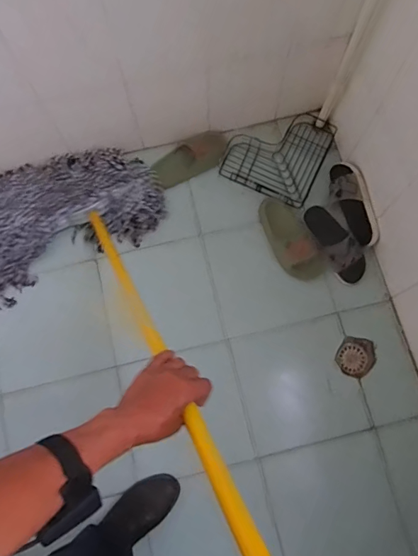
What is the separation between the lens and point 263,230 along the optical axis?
3.869ft

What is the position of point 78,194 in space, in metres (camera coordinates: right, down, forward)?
(-0.355, -0.229, 1.195)

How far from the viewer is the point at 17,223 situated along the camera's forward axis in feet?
3.902

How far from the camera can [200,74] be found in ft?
3.496

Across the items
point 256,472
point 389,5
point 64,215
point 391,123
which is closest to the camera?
point 389,5

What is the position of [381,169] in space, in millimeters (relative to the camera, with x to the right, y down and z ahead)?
(416, -263, 1056)

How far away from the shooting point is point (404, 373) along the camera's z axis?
1070 millimetres

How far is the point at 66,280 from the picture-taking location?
1194 mm

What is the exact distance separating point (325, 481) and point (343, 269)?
0.530 m

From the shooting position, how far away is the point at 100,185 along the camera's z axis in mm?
1200

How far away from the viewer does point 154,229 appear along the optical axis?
3.987ft

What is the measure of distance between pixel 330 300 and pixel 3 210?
0.926m

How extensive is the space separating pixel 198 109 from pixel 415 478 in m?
1.075

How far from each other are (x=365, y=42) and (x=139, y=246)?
0.732 metres

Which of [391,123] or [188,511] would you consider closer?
[391,123]

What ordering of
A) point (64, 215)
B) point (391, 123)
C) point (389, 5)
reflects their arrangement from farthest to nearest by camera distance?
point (64, 215), point (391, 123), point (389, 5)

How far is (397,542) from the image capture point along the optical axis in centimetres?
103.0

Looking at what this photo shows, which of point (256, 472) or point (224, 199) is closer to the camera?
point (256, 472)

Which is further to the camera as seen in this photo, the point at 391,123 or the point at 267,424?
the point at 267,424

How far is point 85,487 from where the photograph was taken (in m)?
0.438

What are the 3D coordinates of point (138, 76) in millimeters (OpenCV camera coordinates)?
(-164, -470, 1016)

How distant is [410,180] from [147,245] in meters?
0.676

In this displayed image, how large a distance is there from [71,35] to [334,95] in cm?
66.7
